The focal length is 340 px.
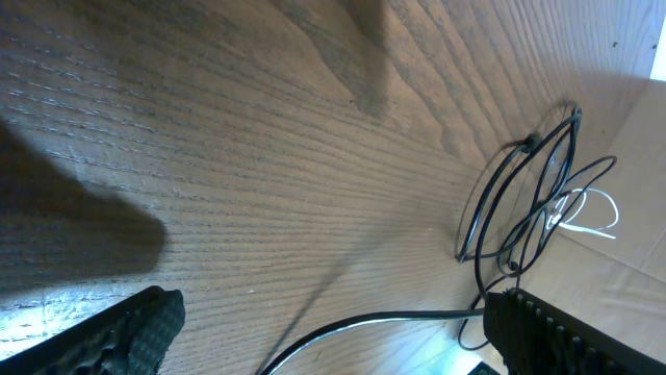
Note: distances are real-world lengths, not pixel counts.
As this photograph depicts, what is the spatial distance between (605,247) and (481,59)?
0.835 metres

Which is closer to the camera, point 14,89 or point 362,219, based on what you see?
point 14,89

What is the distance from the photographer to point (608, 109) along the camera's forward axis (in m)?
0.556

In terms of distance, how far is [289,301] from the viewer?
16.0 cm

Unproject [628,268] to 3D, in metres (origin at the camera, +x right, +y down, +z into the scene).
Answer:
(0.662, 0.181, 0.756)

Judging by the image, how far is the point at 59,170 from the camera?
0.247 ft

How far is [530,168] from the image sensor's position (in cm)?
36.5

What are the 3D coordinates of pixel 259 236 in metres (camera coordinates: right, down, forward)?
(-0.029, 0.018, 0.128)

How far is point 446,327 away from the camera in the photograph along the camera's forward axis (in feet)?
1.376

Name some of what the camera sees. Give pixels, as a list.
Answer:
- black cable [396,315]
- white cable [585,214]

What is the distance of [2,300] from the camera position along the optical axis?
7.9 cm

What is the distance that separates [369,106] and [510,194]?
275 mm

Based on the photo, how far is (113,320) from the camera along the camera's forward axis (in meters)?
0.073

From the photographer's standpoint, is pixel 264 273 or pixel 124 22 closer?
pixel 124 22

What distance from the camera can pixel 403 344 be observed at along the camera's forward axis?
0.320 metres

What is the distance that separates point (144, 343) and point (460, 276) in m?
0.331

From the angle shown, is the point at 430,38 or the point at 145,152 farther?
the point at 430,38

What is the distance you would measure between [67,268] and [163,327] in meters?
0.029
